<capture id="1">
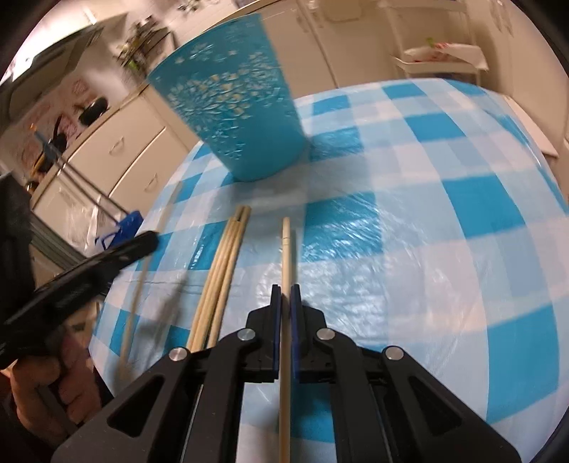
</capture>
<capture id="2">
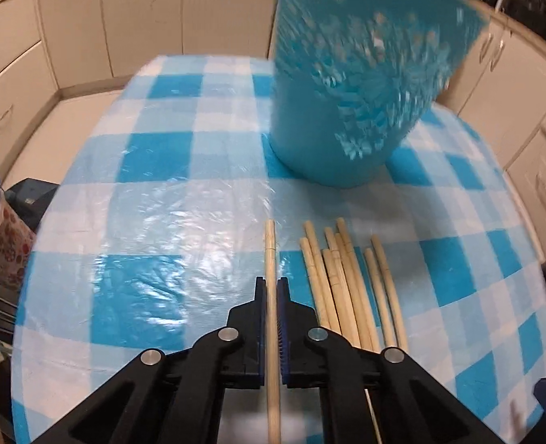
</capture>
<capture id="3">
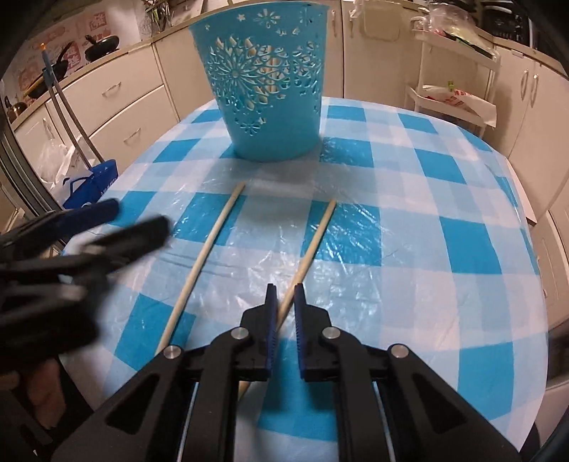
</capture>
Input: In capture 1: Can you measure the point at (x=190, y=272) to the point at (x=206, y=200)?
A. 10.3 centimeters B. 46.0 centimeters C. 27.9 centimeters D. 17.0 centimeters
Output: A.
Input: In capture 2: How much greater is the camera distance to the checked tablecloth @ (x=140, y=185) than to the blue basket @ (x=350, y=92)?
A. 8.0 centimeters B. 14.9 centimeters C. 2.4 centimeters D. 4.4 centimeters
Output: D.
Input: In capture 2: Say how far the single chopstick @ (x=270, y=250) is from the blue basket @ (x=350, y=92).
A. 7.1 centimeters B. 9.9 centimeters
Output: B.
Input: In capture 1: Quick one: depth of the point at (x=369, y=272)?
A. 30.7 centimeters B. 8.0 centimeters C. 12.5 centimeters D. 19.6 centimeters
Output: C.
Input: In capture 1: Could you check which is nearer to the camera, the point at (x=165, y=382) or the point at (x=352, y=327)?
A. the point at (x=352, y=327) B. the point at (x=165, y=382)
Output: B.
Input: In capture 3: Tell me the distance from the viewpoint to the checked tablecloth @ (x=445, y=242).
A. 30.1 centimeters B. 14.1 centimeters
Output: B.
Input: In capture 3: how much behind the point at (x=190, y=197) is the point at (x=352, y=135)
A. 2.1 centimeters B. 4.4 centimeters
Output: B.
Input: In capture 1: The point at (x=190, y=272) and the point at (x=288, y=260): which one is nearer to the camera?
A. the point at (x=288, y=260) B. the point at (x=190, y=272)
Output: A.
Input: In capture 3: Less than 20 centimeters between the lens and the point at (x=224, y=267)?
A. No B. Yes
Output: B.
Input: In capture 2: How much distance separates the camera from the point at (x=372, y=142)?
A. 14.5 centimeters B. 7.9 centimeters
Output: A.
